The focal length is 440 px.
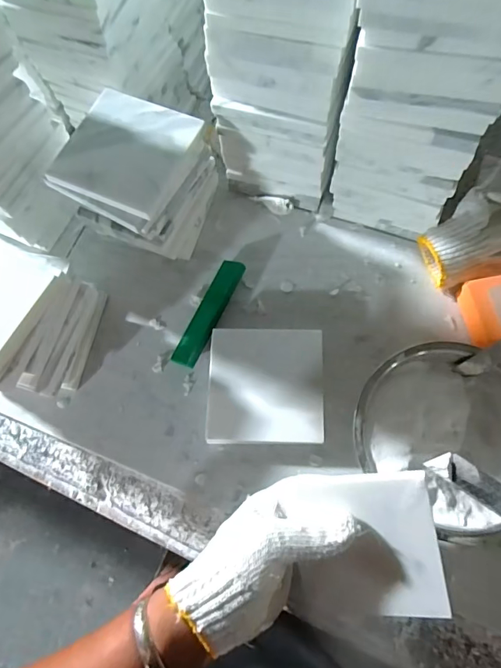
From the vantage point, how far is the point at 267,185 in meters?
0.453

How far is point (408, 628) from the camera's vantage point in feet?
1.129

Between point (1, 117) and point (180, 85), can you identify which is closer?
point (1, 117)

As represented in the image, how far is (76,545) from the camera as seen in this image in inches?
43.91

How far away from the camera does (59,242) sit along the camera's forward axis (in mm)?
473

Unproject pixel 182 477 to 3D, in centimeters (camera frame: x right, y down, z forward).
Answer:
(-6.0, 12.6, 38.9)

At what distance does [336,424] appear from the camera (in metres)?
0.391

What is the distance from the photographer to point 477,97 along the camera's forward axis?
10.96 inches

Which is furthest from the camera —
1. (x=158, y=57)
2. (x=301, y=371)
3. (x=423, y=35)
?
(x=158, y=57)

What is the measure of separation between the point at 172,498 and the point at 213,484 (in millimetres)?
42

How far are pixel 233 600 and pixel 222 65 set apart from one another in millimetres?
380

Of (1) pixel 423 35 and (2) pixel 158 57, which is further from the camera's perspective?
(2) pixel 158 57

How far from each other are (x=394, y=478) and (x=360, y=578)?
0.117 meters

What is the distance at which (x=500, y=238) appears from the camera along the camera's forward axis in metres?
0.396

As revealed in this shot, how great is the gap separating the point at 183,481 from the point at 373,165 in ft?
1.033

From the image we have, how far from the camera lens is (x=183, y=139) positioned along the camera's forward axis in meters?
0.366

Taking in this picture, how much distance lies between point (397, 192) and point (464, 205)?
0.070 m

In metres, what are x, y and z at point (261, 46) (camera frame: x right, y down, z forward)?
(0.007, -0.200, 0.307)

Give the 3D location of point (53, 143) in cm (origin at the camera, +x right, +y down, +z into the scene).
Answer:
(-18.2, -17.6, 40.7)

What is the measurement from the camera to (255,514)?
32.8cm

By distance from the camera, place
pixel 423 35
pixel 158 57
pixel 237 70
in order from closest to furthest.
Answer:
pixel 423 35, pixel 237 70, pixel 158 57

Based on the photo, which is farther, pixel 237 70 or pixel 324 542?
pixel 237 70

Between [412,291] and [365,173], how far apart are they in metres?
0.120
